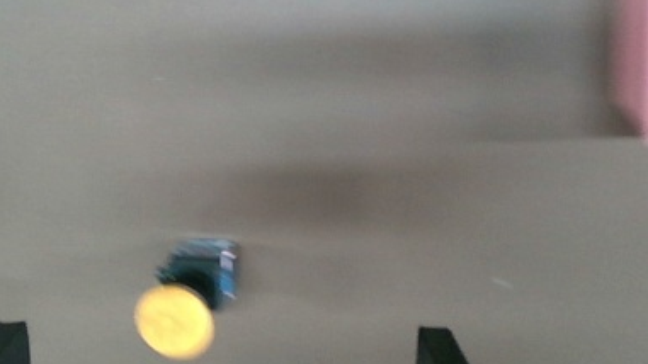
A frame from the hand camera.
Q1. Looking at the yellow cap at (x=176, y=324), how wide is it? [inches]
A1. I'd estimate 1.7 in.

